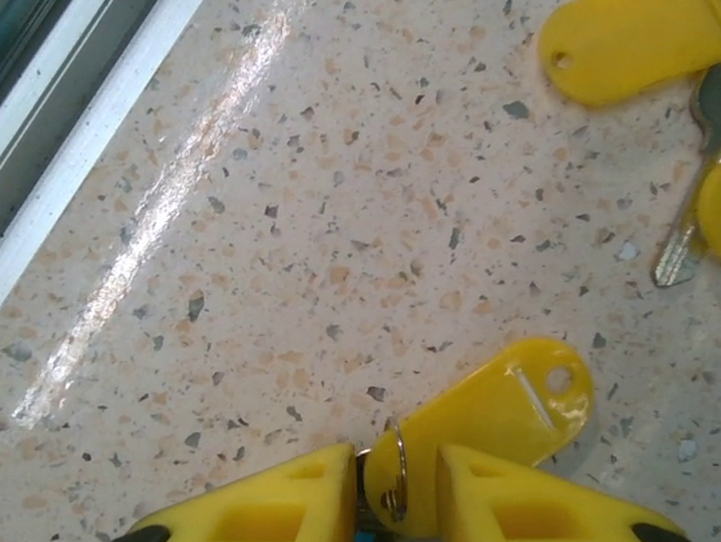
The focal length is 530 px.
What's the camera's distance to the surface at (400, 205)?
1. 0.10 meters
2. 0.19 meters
1
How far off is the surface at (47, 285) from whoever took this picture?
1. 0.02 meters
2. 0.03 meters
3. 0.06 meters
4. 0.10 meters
4
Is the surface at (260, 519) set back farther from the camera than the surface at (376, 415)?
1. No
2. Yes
1
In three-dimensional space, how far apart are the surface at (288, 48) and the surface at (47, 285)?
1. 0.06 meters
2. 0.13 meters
1
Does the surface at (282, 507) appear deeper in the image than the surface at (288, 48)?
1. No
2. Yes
1
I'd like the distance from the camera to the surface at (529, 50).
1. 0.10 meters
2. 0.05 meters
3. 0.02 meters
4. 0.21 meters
1
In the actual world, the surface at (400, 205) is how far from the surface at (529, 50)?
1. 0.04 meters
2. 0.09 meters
1
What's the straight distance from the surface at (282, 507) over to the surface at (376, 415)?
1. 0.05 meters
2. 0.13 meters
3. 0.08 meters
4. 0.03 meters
4
